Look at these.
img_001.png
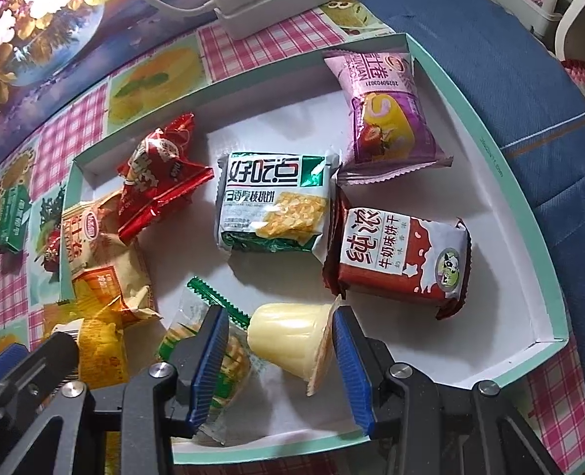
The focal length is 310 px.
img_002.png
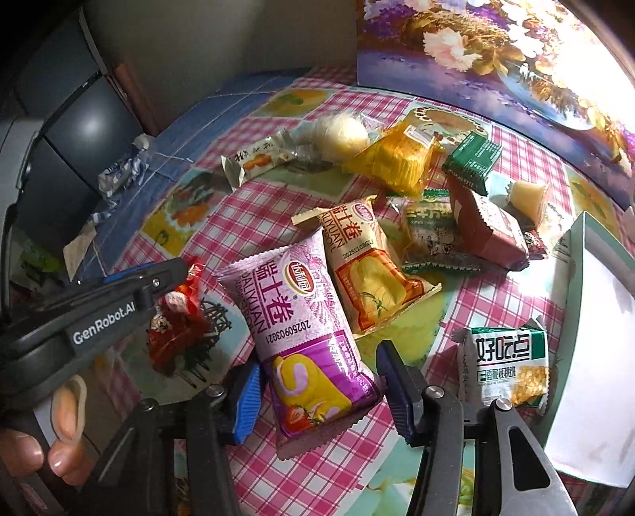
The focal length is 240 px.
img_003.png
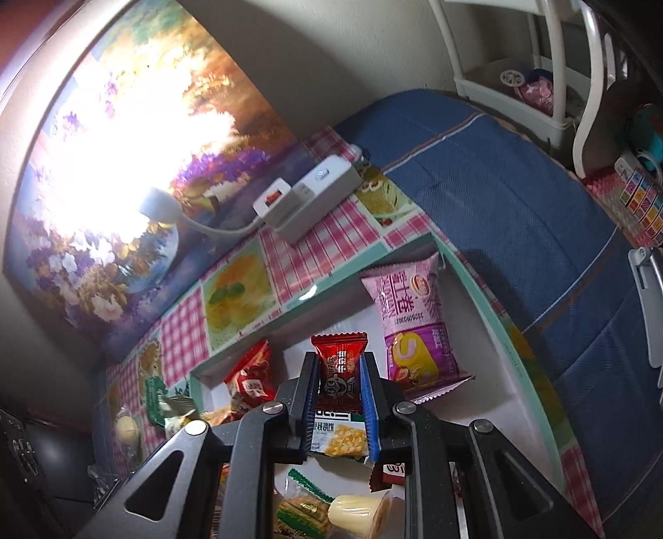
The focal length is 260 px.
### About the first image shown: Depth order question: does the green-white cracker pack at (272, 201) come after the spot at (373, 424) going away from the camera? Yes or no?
Yes.

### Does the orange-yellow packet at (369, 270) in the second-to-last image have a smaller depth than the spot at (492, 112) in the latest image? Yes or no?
Yes.

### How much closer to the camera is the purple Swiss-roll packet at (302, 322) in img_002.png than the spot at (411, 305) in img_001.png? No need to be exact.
58 millimeters.

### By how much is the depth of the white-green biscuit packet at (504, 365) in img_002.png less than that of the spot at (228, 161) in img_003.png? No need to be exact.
152 millimeters.

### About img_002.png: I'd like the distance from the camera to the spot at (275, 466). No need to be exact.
129 millimeters.

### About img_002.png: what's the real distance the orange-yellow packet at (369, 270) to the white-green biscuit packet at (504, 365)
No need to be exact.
104 millimeters.

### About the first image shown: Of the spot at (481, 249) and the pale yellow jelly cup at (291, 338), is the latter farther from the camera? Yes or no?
No.

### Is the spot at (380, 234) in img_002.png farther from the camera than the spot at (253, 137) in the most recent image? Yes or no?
No.

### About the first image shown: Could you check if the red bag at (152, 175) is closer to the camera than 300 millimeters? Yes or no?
Yes.

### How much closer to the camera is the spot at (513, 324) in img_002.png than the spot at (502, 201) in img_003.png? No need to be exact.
56 millimeters.

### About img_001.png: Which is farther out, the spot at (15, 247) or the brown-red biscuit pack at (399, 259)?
The spot at (15, 247).

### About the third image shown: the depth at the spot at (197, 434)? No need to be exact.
61 millimeters.

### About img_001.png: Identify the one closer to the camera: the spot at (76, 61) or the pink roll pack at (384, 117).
The pink roll pack at (384, 117).

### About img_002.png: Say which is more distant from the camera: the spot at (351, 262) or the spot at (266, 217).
The spot at (266, 217).

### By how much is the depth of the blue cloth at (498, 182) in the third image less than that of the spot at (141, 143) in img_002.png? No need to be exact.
141 millimeters.

